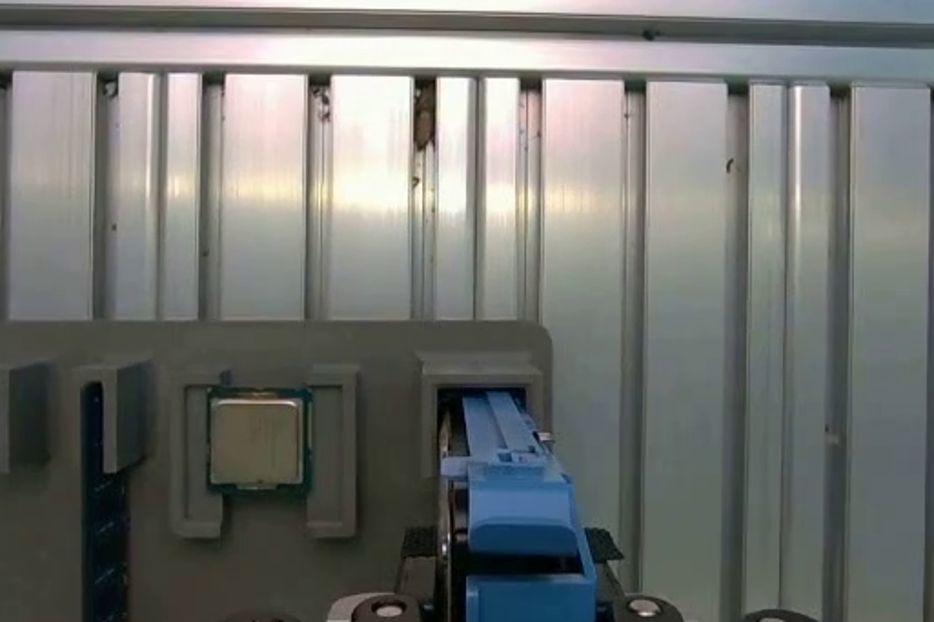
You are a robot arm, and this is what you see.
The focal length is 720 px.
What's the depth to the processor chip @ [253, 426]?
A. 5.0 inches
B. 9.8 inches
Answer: B.
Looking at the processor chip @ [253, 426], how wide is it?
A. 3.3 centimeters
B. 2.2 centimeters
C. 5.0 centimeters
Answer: A.
